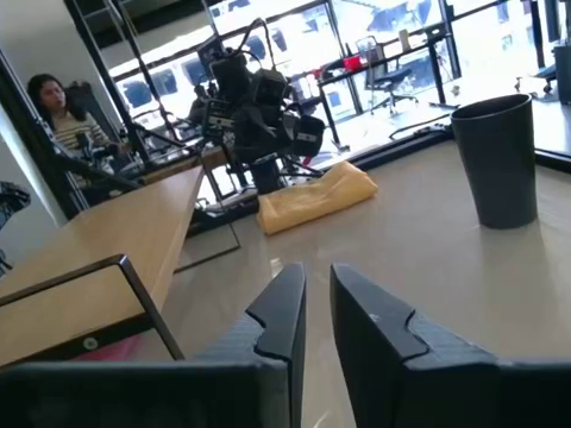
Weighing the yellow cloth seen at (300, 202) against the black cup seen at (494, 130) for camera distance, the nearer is the black cup.
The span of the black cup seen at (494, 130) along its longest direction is 6 in.
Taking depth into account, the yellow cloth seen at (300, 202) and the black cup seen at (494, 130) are 13 in apart.
